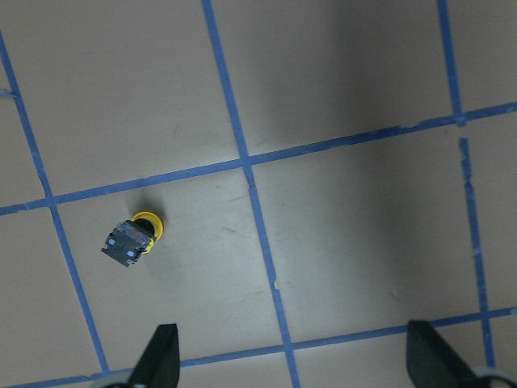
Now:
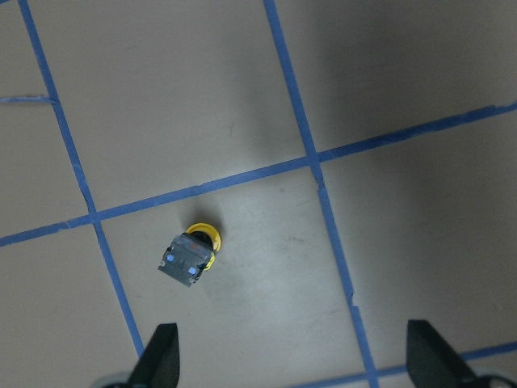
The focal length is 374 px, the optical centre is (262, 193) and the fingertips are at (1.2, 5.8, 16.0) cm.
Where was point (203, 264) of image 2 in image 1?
[141, 248]
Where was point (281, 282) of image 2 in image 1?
[214, 266]
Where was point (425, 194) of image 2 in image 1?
[338, 197]
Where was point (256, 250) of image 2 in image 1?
[194, 238]
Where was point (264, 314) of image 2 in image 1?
[199, 293]
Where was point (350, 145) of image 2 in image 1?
[277, 152]
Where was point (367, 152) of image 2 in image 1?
[292, 158]
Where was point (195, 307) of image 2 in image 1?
[138, 284]
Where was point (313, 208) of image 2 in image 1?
[244, 204]
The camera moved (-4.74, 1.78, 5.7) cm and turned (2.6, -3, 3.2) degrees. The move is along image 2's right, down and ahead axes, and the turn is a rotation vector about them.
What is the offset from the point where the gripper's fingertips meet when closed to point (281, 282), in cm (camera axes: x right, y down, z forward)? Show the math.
In image 1: (214, 266)
Lens distortion: small
Corrected for the turn = (214, 266) rotated by (-2.6, 3, -3.2) degrees = (238, 285)
Disparity in x = 238 - 281 = -43 px
Pixels from centre = 238 - 262 = -24 px
Depth = (focal length · move right - pixels from centre · move ahead) / disparity = (374 · (-4.74) - (-24) · 5.7) / (-43) = (-1772.76 - (-136.8)) / (-43) = -1635.96 / (-43) = 38.0 cm
Right of the camera = (x - centre x) · depth / focal length = (281 - 262) · 38.0 / 374 = 1.9 cm
Down from the camera = (y - centre y) · depth / focal length = (282 - 193) · 38.0 / 374 = 9.0 cm
From the fingertips = (right, down, depth) - fingertips = (1.9, 9.0, 38.0) - (1.2, 5.8, 16.0) = (0.7, 3.2, 22.0) cm
Between the fingers? no
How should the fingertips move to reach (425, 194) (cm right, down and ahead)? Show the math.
In image 1: (338, 197)
Lens distortion: small
Corrected for the turn = (338, 197) rotated by (-2.6, 3, -3.2) degrees = (359, 209)
Disparity in x = 359 - 425 = -66 px
Pixels from centre = 359 - 262 = 97 px
Depth = (focal length · move right - pixels from centre · move ahead) / disparity = (374 · (-4.74) - 97 · 5.7) / (-66) = (-1772.76 - 552.9) / (-66) = -2325.66 / (-66) = 35.2 cm
Right of the camera = (x - centre x) · depth / focal length = (425 - 262) · 35.2 / 374 = 15.3 cm
Down from the camera = (y - centre y) · depth / focal length = (194 - 193) · 35.2 / 374 = 0.1 cm
From the fingertips = (right, down, depth) - fingertips = (15.3, 0.1, 35.2) - (1.2, 5.8, 16.0) = (14.1, -5.7, 19.2) cm
Between the fingers? no
